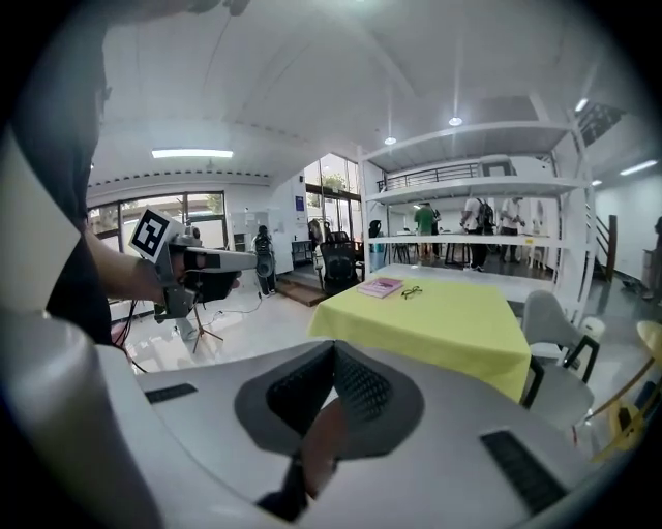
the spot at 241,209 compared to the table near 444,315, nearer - The table near 444,315.
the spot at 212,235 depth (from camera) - 3.32 meters.
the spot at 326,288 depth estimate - 1.99 meters.
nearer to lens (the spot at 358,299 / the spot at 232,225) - The spot at 358,299.
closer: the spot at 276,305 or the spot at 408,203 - The spot at 408,203.
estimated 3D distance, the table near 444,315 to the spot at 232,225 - 3.81 meters.
